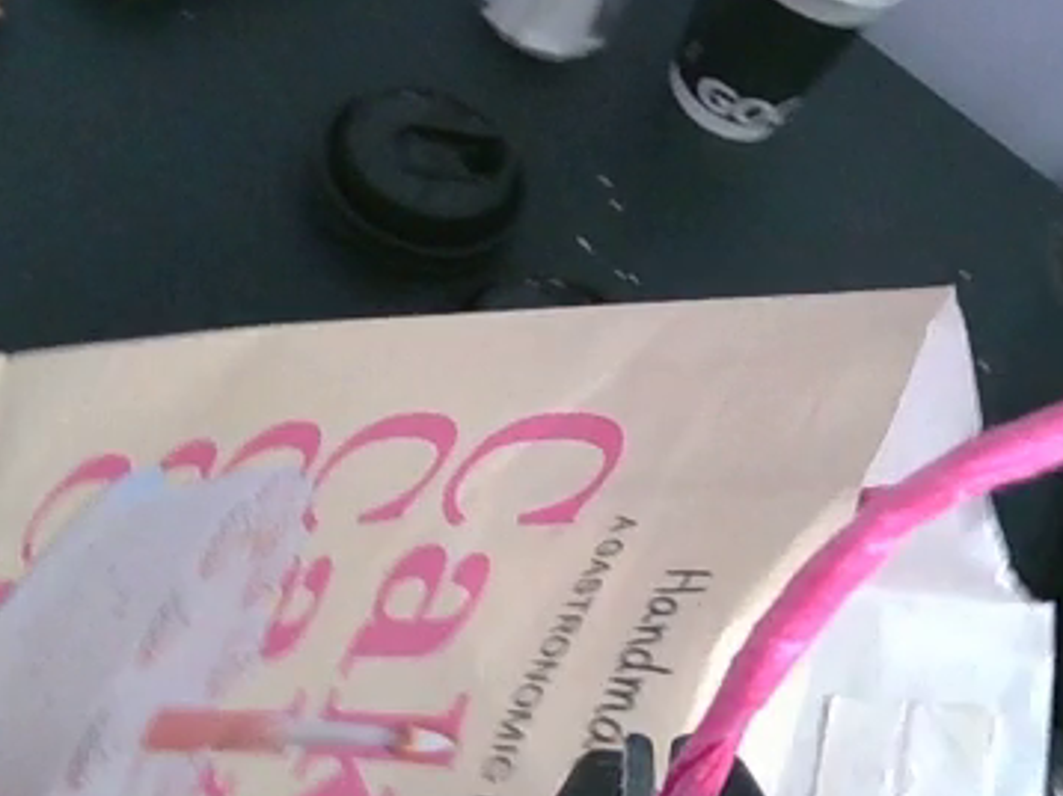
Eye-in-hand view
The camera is 0.40 m above the tabletop.
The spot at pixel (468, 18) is 0.00 m above the tabletop.
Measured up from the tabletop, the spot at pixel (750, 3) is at 0.08 m.
